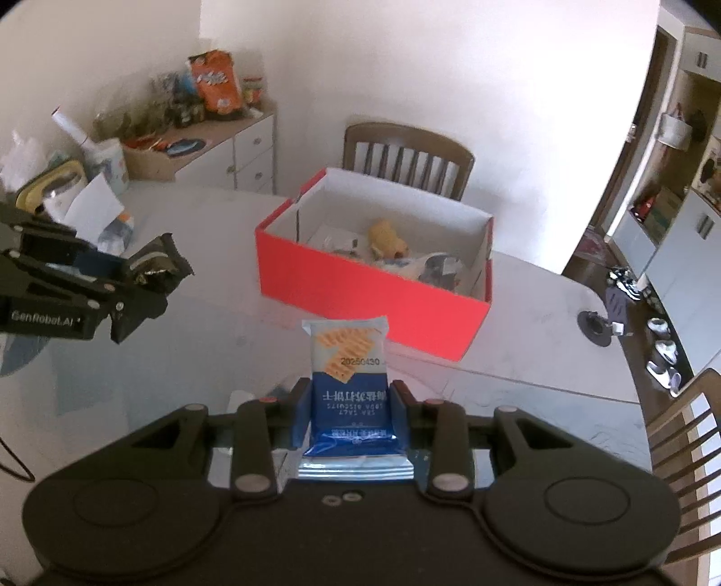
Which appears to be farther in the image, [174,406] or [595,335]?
[595,335]

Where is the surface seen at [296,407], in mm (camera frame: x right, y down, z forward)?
(-19, 30, 100)

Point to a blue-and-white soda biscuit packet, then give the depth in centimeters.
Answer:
(349, 382), 12.7 centimeters

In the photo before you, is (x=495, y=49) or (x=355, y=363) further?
(x=495, y=49)

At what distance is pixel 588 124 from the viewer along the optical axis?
0.757m

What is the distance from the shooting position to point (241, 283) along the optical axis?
409 mm

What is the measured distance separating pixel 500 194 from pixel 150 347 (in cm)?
109.0

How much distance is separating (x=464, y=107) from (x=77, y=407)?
1125mm

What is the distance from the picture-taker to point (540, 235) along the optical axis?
1.085m

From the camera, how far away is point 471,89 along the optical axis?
0.808m

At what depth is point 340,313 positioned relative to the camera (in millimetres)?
375

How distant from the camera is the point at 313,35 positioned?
747mm

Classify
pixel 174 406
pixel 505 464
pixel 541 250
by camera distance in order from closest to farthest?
pixel 505 464 → pixel 174 406 → pixel 541 250

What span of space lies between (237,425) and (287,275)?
293mm

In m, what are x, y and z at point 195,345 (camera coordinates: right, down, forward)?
(-0.178, 0.040, 0.337)

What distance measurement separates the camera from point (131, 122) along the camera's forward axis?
1.961 feet

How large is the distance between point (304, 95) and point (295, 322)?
86.8 cm

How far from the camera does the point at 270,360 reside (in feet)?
1.116
